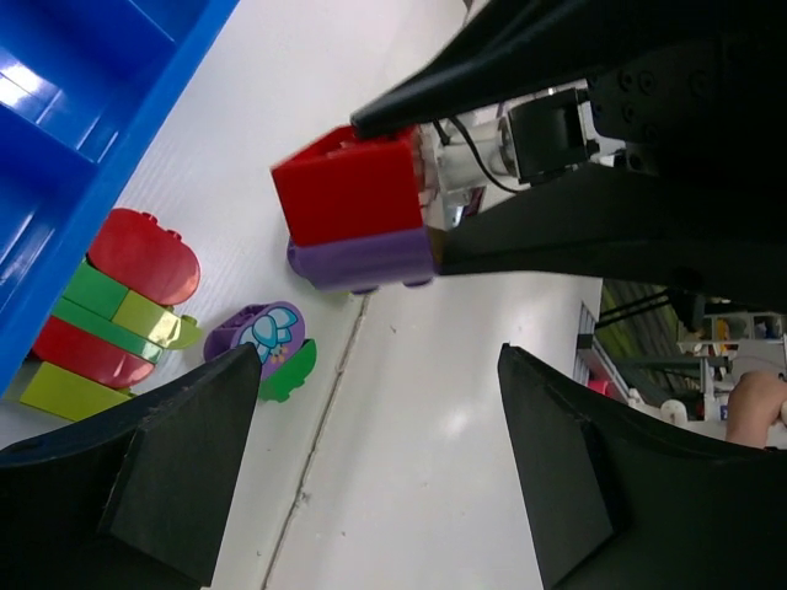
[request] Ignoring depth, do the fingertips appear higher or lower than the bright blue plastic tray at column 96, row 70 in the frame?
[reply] lower
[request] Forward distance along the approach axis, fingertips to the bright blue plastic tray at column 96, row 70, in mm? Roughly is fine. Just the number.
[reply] 187
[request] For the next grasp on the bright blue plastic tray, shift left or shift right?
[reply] left
